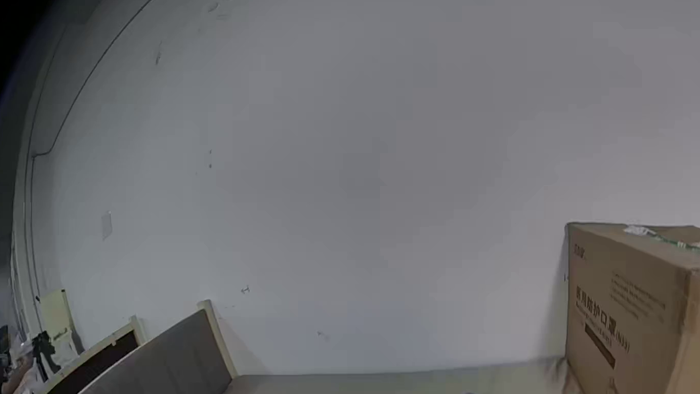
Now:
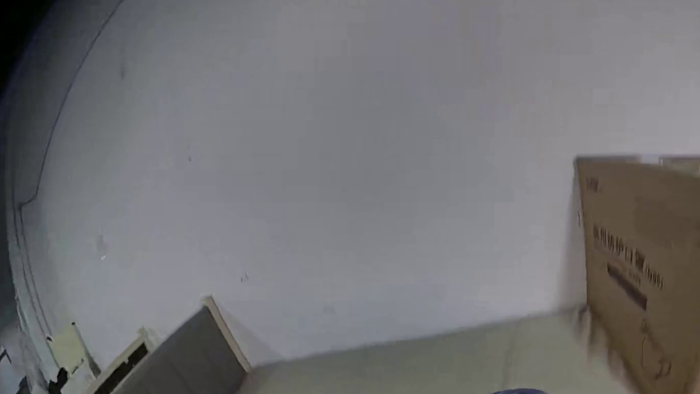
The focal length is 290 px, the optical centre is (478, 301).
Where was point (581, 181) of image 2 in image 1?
[570, 246]
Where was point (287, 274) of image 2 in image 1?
[287, 294]
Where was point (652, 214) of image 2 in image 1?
[626, 287]
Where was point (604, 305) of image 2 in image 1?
[579, 359]
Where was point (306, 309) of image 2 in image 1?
[301, 329]
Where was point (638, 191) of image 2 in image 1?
[617, 264]
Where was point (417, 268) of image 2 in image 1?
[410, 307]
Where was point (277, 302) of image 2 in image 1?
[273, 318]
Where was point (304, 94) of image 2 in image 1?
[328, 127]
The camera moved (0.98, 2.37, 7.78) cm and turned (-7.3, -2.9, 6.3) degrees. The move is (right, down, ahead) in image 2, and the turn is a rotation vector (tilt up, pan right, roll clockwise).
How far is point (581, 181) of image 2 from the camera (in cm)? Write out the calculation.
Match in image 1: (570, 246)
Lens distortion: too large to triangulate
Depth ≈ 79.8 cm
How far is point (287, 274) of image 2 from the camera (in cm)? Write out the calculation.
Match in image 1: (287, 294)
Lens distortion: too large to triangulate
Depth ≈ 90.8 cm
